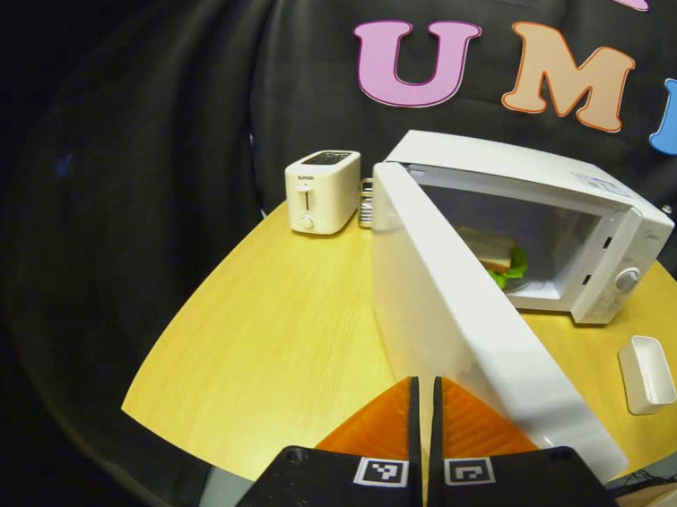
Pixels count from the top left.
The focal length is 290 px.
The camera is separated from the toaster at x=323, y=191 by 59.2 centimeters.
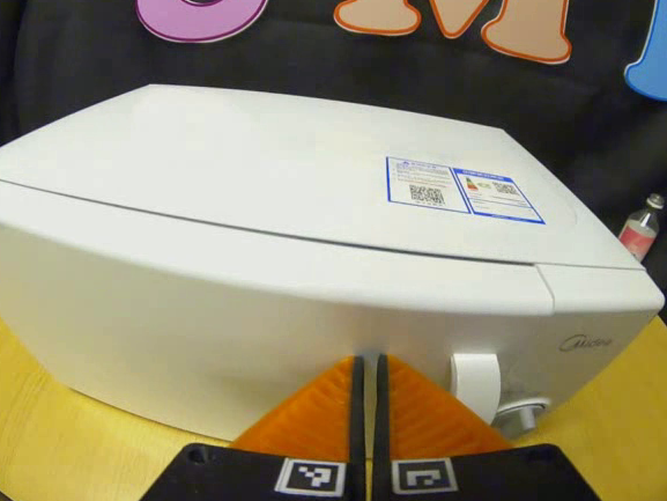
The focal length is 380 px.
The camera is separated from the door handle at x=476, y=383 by 13.3 centimeters.
